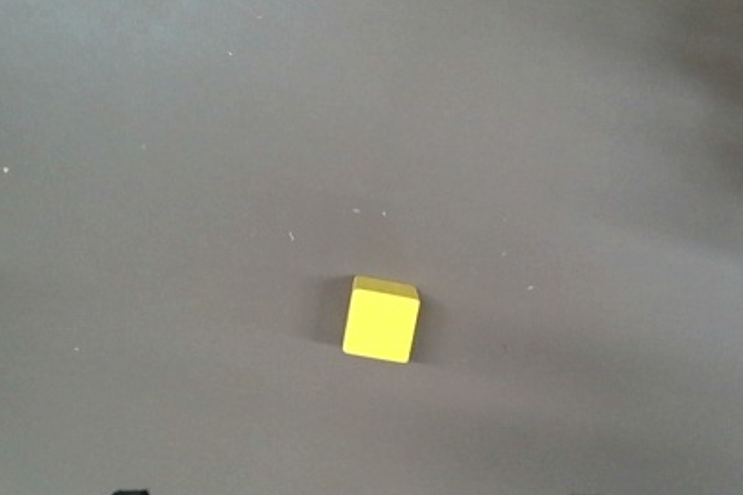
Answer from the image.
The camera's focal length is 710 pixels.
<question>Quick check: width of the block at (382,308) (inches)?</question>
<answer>1.9 inches</answer>
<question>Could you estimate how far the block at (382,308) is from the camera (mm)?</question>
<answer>520 millimeters</answer>
